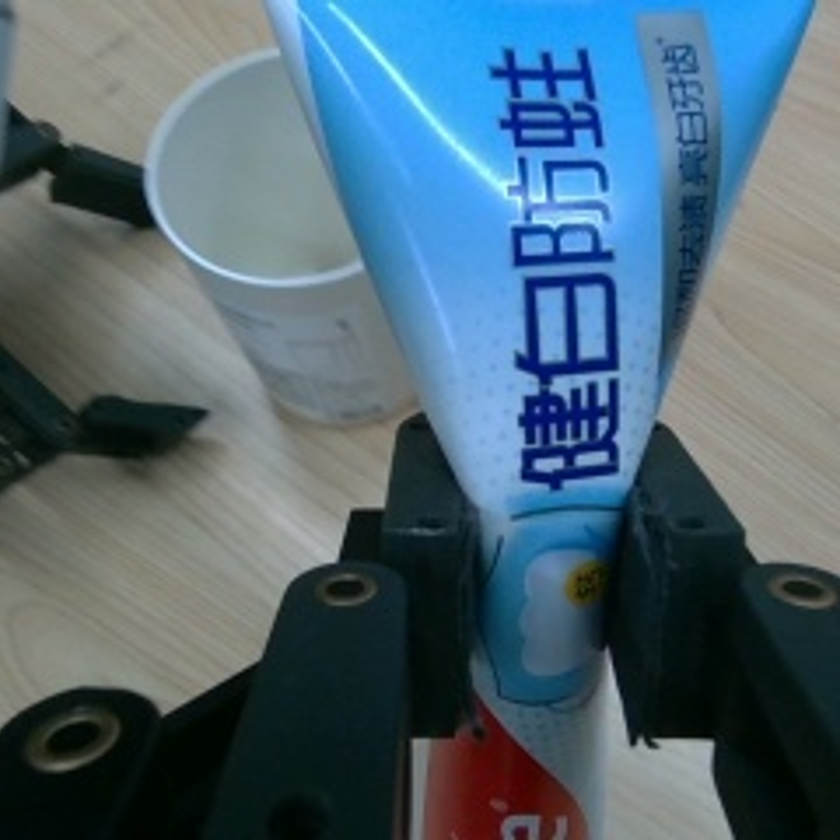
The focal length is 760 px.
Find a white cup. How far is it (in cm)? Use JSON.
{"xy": [243, 201], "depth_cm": 23.0}
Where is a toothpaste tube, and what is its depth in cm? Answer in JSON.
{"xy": [540, 127], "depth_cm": 7.2}
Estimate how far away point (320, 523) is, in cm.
25.1
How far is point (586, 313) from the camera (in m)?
0.075
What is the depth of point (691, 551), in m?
0.074
